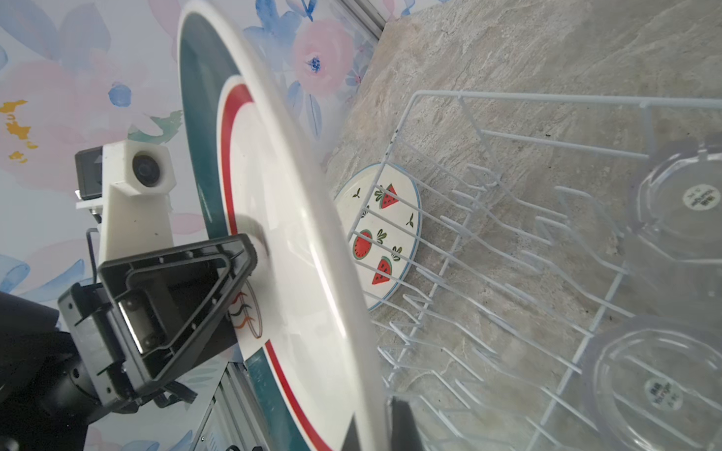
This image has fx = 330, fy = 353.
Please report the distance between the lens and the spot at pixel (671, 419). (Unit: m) approx. 0.133 metres
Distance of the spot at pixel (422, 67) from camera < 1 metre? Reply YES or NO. YES
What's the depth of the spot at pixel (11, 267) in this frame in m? approx. 0.476 metres
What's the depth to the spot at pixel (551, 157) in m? approx. 0.330 metres
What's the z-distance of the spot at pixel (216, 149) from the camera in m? approx. 0.174 metres
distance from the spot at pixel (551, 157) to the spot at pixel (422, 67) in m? approx. 0.298 metres
